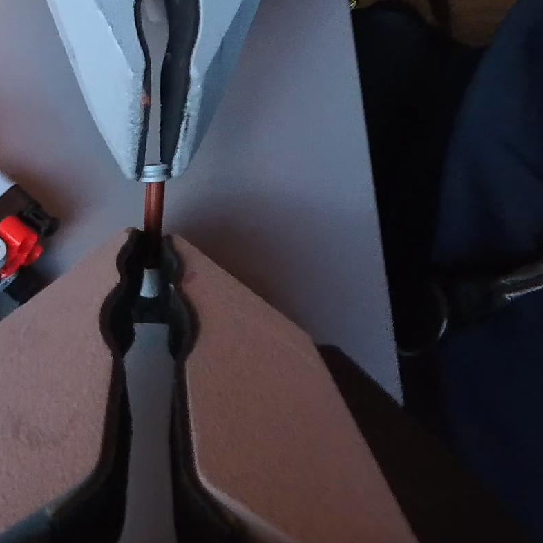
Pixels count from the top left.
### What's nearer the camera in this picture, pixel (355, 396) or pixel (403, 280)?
Pixel (355, 396)

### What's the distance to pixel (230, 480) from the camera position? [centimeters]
Approx. 7.1 cm

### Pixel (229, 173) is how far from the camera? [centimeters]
Approx. 18.2 cm

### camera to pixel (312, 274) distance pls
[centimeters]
Approx. 17.5 cm

